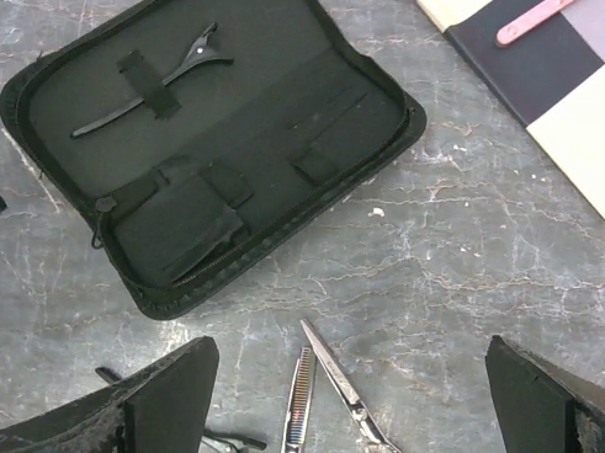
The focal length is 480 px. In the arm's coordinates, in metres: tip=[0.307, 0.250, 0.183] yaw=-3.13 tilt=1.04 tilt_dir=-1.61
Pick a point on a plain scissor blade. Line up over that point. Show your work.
Plain scissor blade: at (339, 379)
Spot straight below the gripper: (334, 357)
Error right in the picture ~ 0.003 m
Error up in the picture ~ -0.015 m
Picture right, in the arm's axes = (cos(yaw), sin(yaw)) = (cos(-3.13), sin(-3.13)) = (-1.000, -0.012)
Picture up, in the arm's axes = (-sin(yaw), cos(yaw)) = (0.012, -1.000)
Move = error right * picture right + error up * picture up = 0.003 * (-1.000, -0.012) + (-0.015) * (0.012, -1.000) = (-0.003, 0.015) m
Goal = tip + move = (0.307, 0.250) + (-0.003, 0.015) = (0.304, 0.265) m
Length of the move = sqrt((-0.003)**2 + 0.015**2) = 0.015 m
Lined up before moving (within 0.02 m)? 0.015 < 0.02, so yes
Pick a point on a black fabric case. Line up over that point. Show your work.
Black fabric case: at (232, 154)
Spot straight below the gripper: (334, 357)
Error right in the picture ~ -0.068 m
Error up in the picture ~ 0.134 m
Picture right, in the arm's axes = (cos(yaw), sin(yaw)) = (cos(-3.13), sin(-3.13)) = (-1.000, -0.012)
Picture up, in the arm's axes = (-sin(yaw), cos(yaw)) = (0.012, -1.000)
Move = error right * picture right + error up * picture up = -0.068 * (-1.000, -0.012) + 0.134 * (0.012, -1.000) = (0.070, -0.133) m
Goal = tip + move = (0.307, 0.250) + (0.070, -0.133) = (0.377, 0.117) m
Length of the move = sqrt(0.070**2 + (-0.133)**2) = 0.150 m
Lined up before moving (within 0.02 m)? 0.150 >= 0.02, so no
